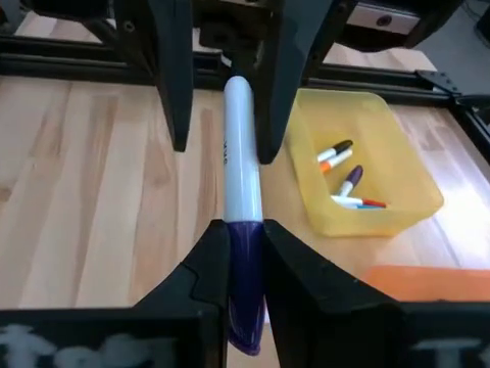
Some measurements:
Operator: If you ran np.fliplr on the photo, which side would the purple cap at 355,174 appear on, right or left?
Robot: left
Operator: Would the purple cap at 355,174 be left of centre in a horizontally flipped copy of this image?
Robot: yes
